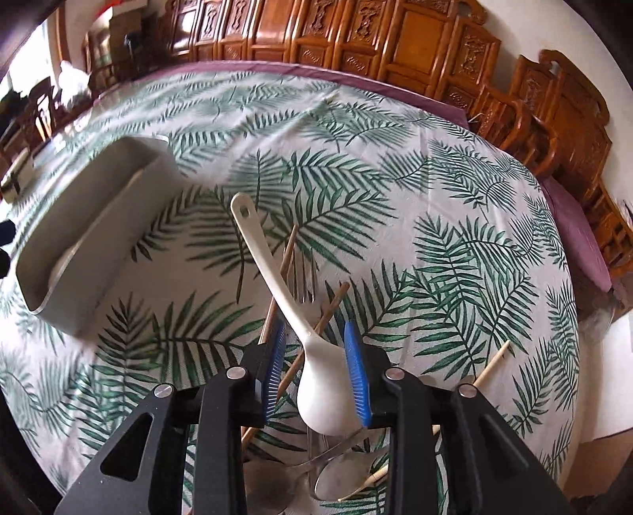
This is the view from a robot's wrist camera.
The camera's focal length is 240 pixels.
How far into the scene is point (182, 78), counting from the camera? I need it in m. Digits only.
0.450
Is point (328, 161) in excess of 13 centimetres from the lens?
yes
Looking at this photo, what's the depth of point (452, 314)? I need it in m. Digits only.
0.178
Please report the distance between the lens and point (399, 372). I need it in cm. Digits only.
7.6
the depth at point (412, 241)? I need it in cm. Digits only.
21.1
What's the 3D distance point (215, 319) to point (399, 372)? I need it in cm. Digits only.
13.0
